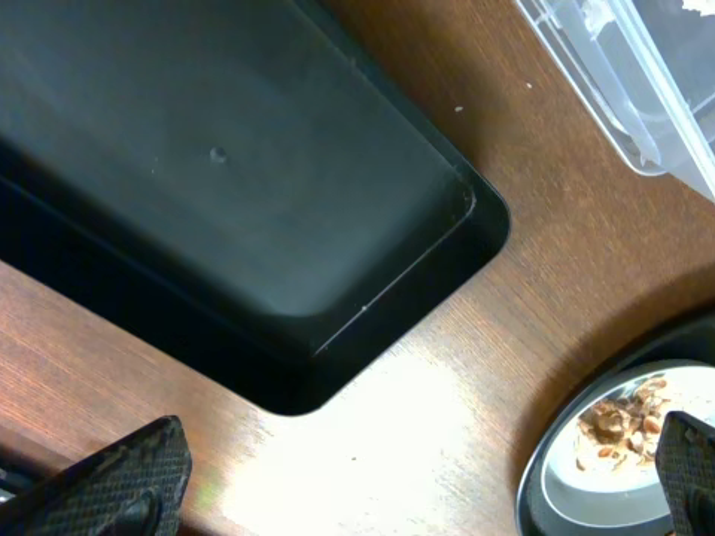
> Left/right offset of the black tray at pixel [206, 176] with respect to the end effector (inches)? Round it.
5 left
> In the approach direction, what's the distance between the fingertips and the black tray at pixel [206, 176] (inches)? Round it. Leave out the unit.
7
